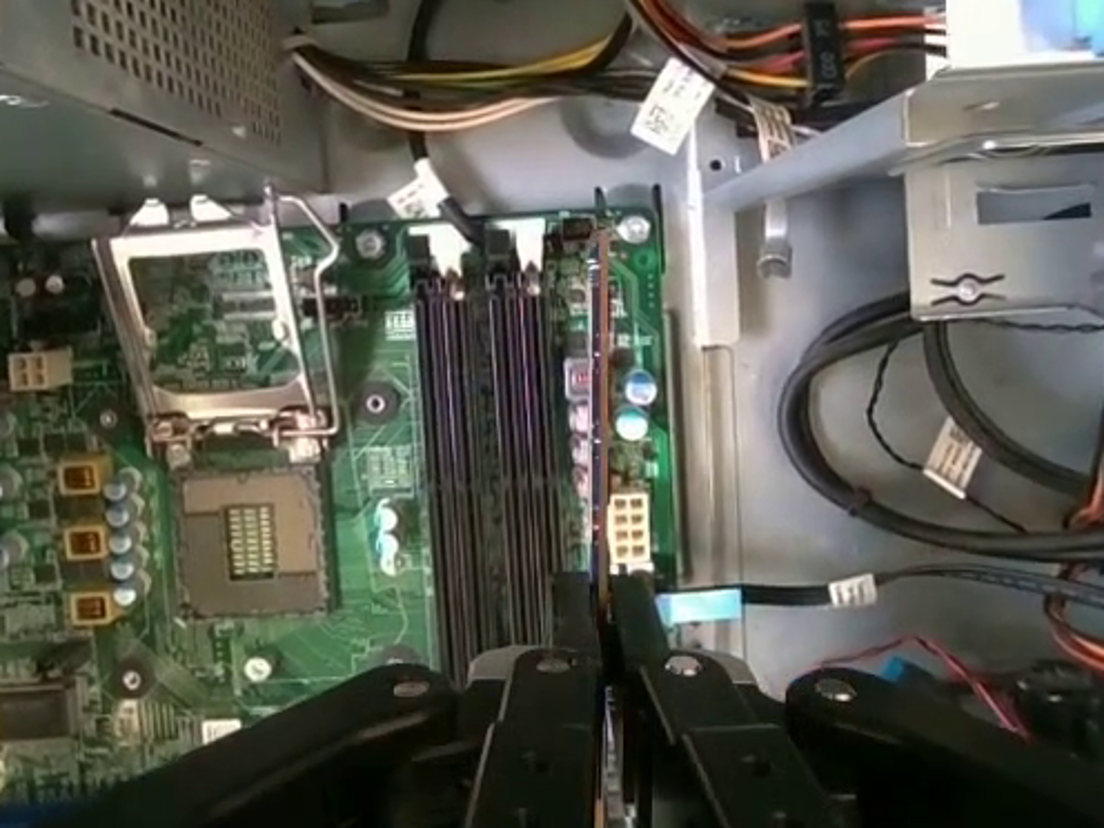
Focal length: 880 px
Query: For a two-finger grasp, how wide is the chip socket at (x=252, y=528)? (Unit: m) Just the number.
Result: 0.039
Query: Roughly how far is the green motherboard at (x=107, y=606) from the chip socket at (x=252, y=528) in the actual scene? (Unit: m) Just the number.
Result: 0.046
Query: Range to the green motherboard at (x=107, y=606)? (Unit: m) Just the number.
Result: 0.242
